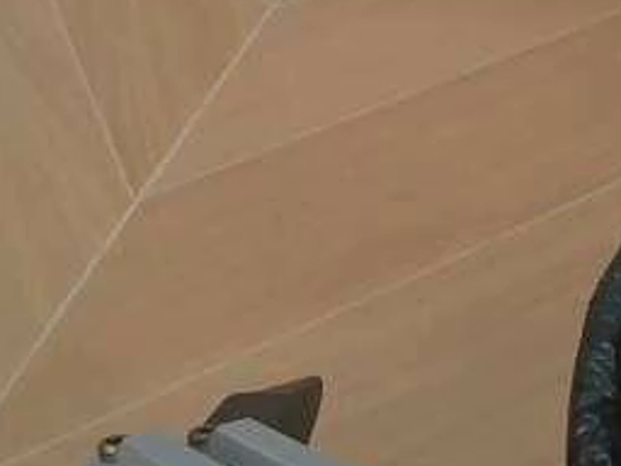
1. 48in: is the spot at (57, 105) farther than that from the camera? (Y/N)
N.
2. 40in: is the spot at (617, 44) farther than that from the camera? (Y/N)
N.
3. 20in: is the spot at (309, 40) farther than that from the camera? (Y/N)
Y.
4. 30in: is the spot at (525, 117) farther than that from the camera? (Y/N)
N.
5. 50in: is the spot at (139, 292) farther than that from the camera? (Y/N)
N.
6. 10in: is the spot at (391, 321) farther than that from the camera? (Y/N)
Y.
